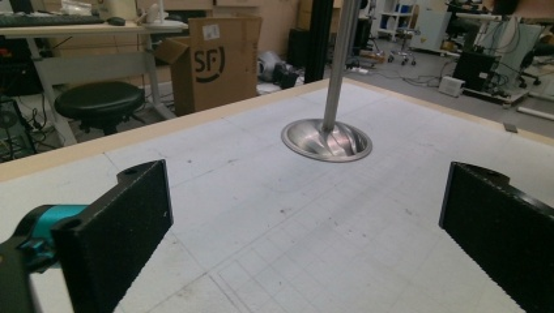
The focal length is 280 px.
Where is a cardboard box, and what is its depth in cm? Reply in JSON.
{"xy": [211, 56], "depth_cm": 169.9}
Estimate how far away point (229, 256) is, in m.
0.262
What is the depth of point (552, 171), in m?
0.444
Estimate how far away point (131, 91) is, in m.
1.183
